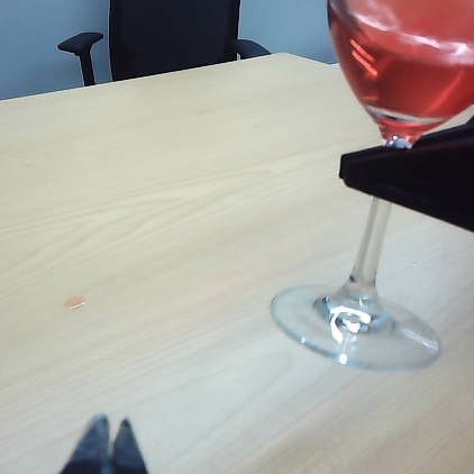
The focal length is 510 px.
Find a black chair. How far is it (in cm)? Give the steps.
Location: (176, 14)
Edge pixels: (109, 21), (237, 21)
Apparent span = 237 − 109 = 128 px
True span ≈ 44.5 cm
Depth = focal length × true span ÷ apparent span = 510 × 44.5 ÷ 128 = 177.3 cm
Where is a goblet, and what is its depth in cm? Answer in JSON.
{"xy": [416, 62], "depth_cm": 16.8}
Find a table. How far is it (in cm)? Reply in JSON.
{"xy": [18, 210], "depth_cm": 44.8}
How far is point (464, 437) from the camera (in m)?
0.255
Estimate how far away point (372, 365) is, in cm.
29.6
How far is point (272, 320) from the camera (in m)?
0.328
